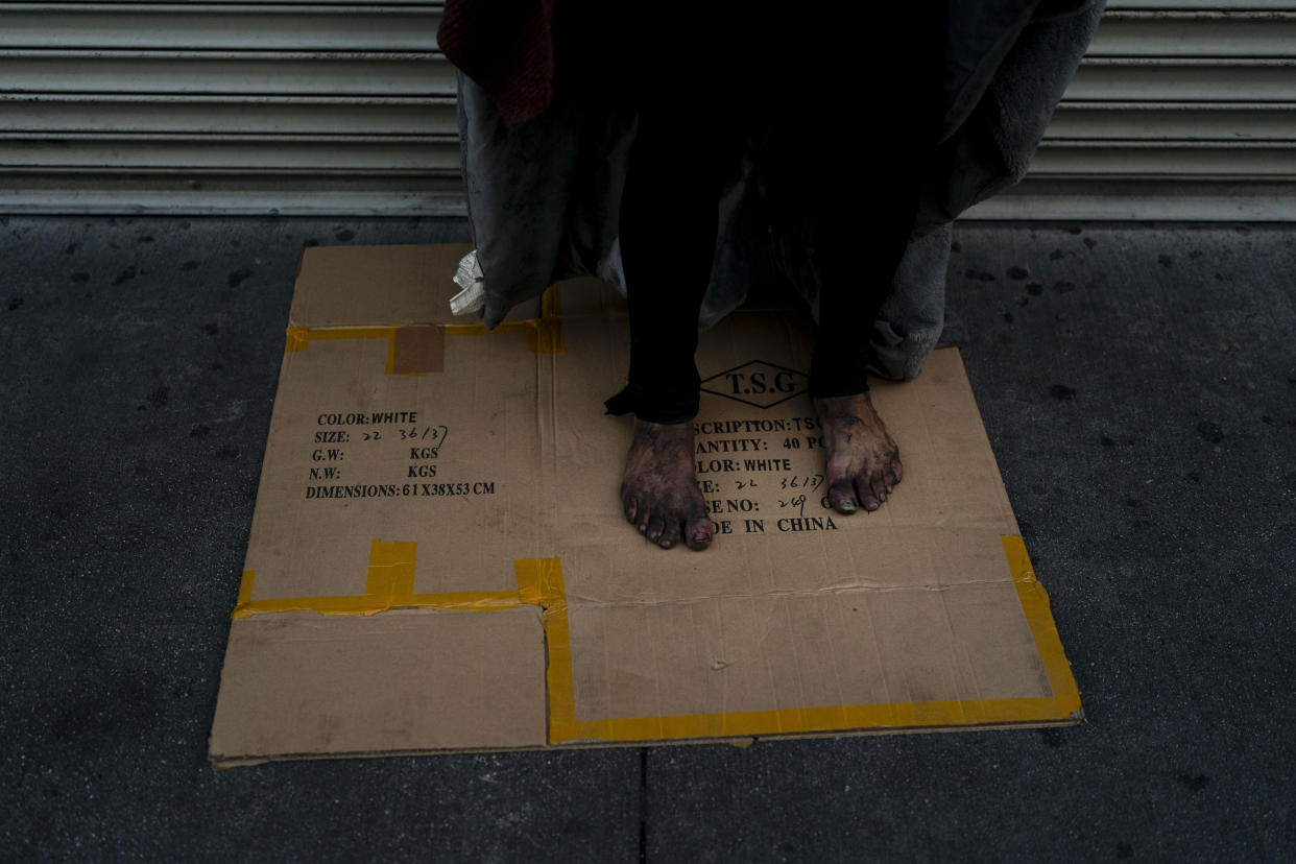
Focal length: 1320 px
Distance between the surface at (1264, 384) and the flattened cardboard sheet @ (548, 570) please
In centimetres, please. Approximately 110.0 centimetres.
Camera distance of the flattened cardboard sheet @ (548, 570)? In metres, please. Maybe 1.655 metres.
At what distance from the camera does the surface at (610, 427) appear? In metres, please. That's 1.817 metres.
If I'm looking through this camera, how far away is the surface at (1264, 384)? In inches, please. Looks like 76.4 inches.
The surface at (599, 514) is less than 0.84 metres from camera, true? no
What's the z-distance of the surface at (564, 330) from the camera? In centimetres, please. Around 194.7 centimetres.
